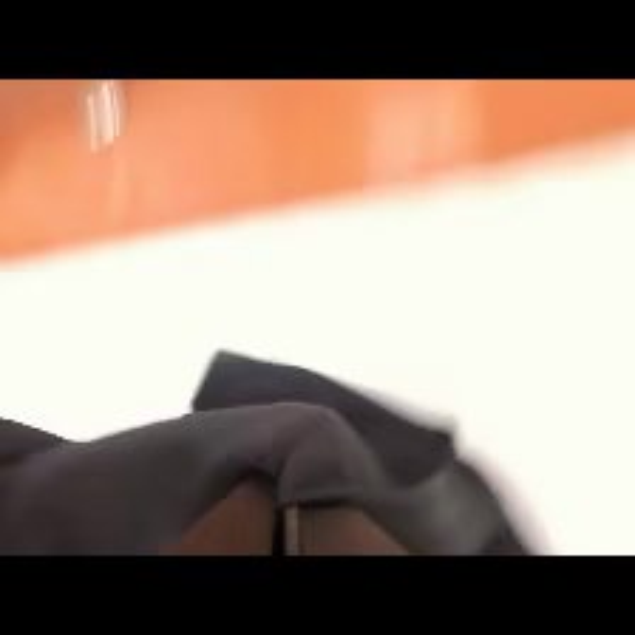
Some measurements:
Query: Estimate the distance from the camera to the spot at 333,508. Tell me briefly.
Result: About 6.1 inches from the camera.
